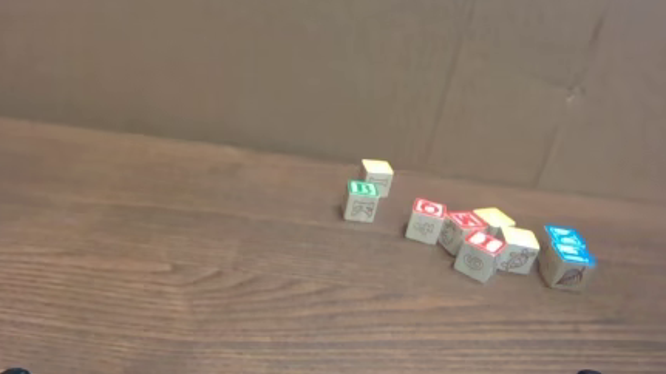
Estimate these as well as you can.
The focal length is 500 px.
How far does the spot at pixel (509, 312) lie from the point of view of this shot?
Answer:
Maybe 0.409 metres.
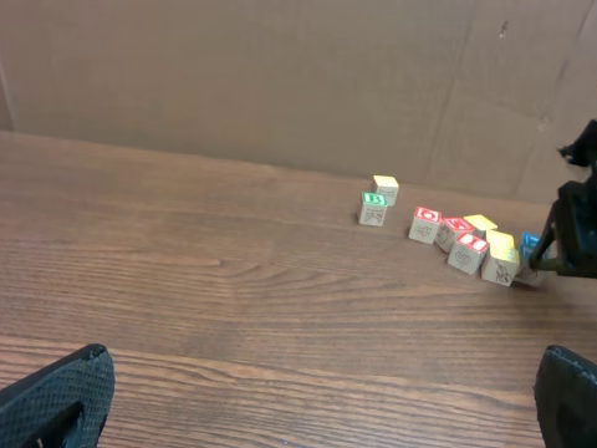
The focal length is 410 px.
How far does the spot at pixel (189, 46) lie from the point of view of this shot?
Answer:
Maybe 0.555 metres.
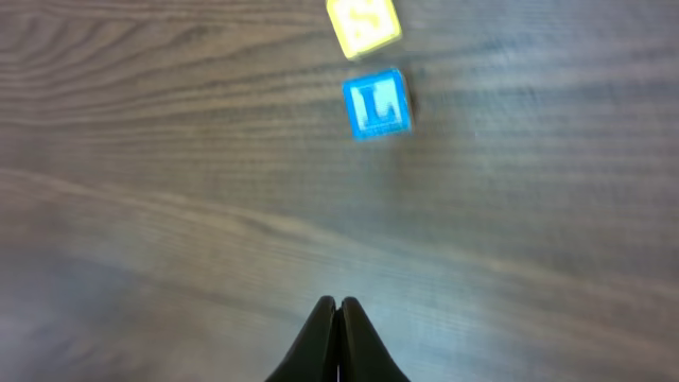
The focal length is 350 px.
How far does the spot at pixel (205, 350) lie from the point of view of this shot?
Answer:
Maybe 0.286 metres.
